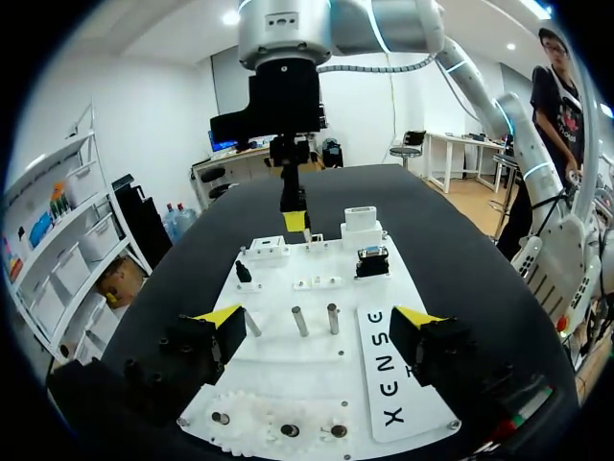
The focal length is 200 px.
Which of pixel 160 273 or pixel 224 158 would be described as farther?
pixel 224 158

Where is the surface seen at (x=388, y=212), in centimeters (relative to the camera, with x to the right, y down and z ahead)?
(14.6, -4.5, 39.4)

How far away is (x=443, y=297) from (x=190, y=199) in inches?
110.43

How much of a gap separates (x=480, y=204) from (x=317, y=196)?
8.124 feet

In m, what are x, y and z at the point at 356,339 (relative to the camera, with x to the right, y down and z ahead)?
(0.039, 0.101, 0.174)

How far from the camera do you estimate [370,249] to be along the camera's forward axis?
222mm

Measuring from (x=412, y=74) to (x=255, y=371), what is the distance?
10.947 feet

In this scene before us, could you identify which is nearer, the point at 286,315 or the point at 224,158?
the point at 286,315

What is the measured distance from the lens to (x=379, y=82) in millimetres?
2232

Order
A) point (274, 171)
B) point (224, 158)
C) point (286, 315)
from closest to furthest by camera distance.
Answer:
point (286, 315), point (274, 171), point (224, 158)

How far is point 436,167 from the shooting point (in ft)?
8.30

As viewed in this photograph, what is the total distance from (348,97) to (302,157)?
9.782 feet

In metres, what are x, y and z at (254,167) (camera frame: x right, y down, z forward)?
(-0.924, -1.005, 2.818)

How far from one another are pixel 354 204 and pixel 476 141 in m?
2.53

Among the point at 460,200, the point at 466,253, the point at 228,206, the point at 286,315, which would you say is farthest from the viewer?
the point at 460,200

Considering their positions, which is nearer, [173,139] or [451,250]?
[451,250]

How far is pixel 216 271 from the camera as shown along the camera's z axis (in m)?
0.31

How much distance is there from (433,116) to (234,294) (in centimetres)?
306.4

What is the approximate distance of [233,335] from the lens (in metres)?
0.09

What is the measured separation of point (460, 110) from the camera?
1.84 metres

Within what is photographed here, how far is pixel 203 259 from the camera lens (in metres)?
0.34

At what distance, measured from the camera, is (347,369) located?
0.488 ft

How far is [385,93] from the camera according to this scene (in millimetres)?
2318
